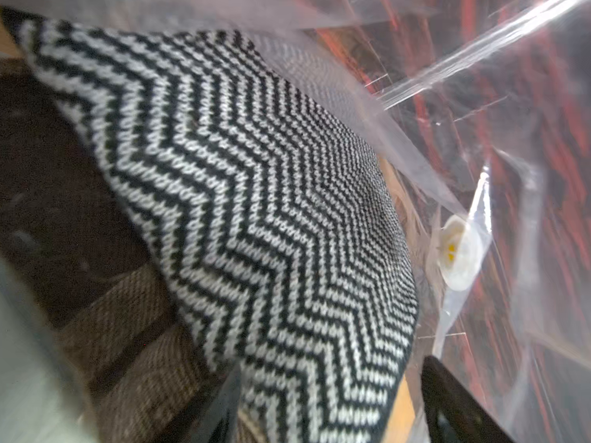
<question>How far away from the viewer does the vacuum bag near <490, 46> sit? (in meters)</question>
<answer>0.530 m</answer>
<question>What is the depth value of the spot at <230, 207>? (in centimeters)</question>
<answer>11.9 cm</answer>
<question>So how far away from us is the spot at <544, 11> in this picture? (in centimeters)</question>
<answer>46.7 cm</answer>
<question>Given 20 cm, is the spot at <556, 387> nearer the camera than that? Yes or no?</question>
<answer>No</answer>
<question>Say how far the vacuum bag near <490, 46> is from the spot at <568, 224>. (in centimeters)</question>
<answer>38.6 cm</answer>
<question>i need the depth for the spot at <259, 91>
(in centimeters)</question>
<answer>16.4 cm</answer>
